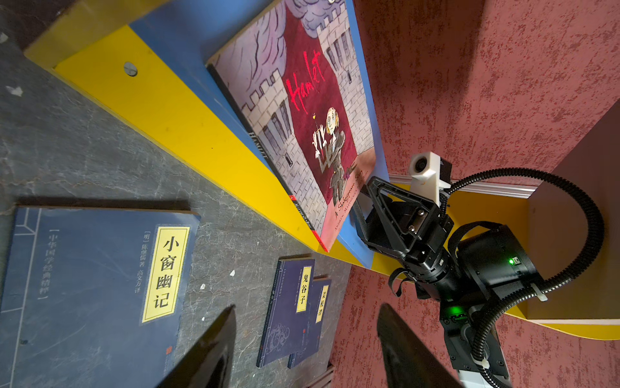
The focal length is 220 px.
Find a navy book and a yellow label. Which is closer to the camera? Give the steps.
Navy book: pixel (287, 311), depth ≈ 45.7 cm
Yellow label: pixel (171, 241), depth ≈ 23.2 cm
Depths: 23.2 < 45.7
Closer: yellow label
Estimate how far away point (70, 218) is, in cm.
16.8
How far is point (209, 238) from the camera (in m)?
0.29
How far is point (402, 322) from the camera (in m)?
0.08
